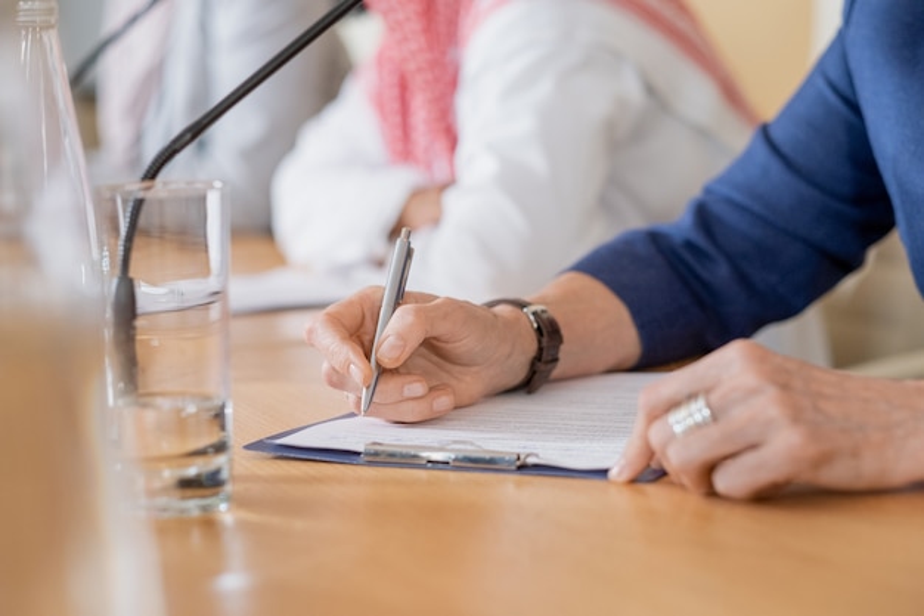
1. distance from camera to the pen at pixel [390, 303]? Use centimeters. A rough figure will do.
119 centimeters.
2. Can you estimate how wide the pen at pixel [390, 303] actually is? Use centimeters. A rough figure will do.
1 centimeter.
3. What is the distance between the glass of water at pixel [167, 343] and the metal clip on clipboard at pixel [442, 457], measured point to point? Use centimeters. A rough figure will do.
18 centimeters.
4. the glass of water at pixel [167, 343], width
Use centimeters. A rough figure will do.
6 centimeters.
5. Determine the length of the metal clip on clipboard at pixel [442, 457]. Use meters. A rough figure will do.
0.09 meters.
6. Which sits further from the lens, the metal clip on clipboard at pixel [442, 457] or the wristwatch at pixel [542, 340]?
The wristwatch.
